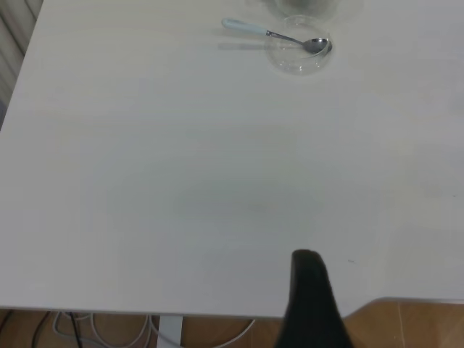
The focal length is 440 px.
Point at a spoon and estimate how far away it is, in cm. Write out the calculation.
Position in the image: (313, 46)
Endpoints: (224, 26), (331, 49)
Apparent size = √((331 - 224)² + (49 - 26)²) = 109 px
True size ≈ 14.7 cm
Depth = focal length · true size / apparent size = 440 · 14.7 / 109 = 59.3 cm
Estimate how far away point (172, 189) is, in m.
0.509
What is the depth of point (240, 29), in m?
0.608
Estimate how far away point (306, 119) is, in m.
0.548
